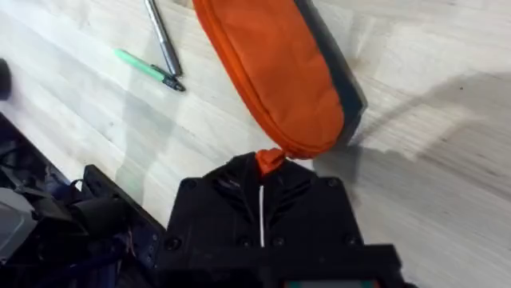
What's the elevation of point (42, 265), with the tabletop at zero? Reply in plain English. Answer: Its height is 4.9 in.
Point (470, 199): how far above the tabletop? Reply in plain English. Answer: It's 0.0 in up.
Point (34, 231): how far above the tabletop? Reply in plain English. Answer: Its height is 5.3 in.
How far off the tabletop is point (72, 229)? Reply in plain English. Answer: It's 3.7 in up.
